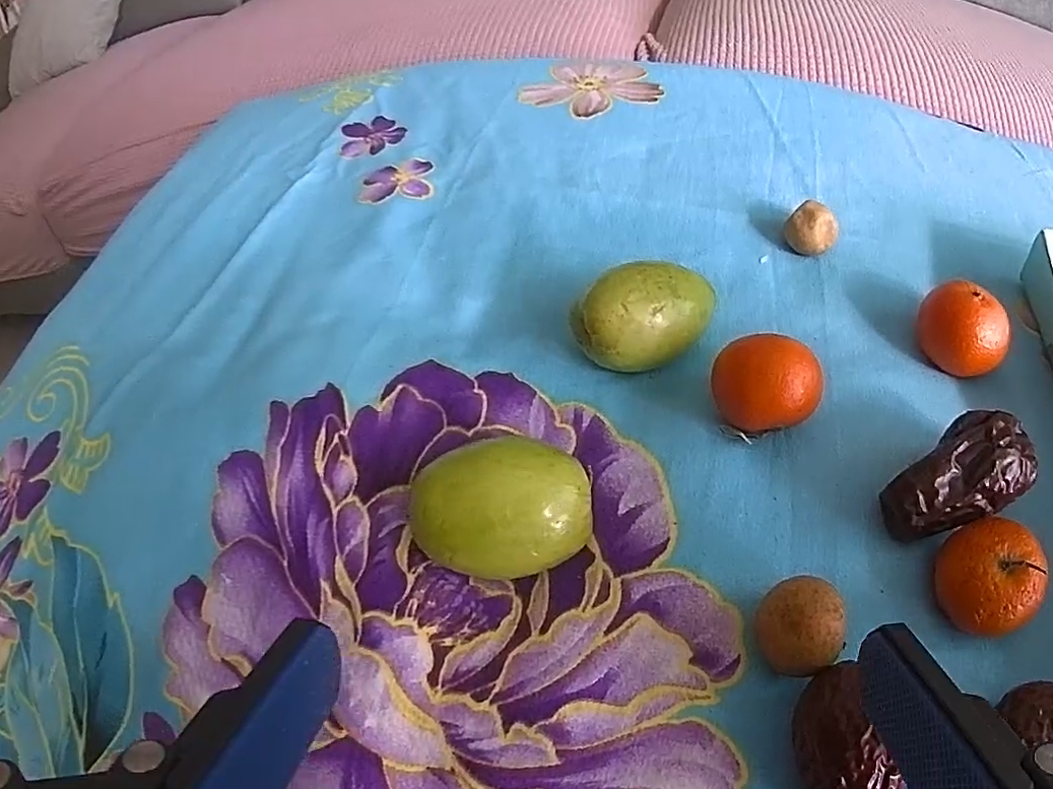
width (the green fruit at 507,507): 5 cm
